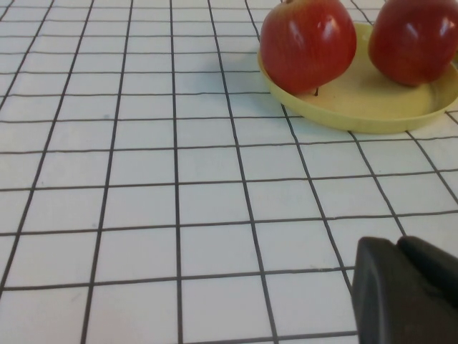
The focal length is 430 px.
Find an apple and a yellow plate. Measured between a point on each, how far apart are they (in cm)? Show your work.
Apple: pixel (308, 42), depth ~ 33.9 cm
Yellow plate: pixel (361, 102), depth ~ 38.4 cm
Difference in the image plane ~ 6.8 cm
Depth difference = 38.4 - 33.9 = 4.5 cm
Straight-line distance = sqrt(difference in the image plane**2 + depth difference**2) = sqrt(6.8**2 + 4.5**2) = 8.2 cm
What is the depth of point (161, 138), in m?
0.340
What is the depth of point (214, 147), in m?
0.335
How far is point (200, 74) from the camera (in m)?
0.415
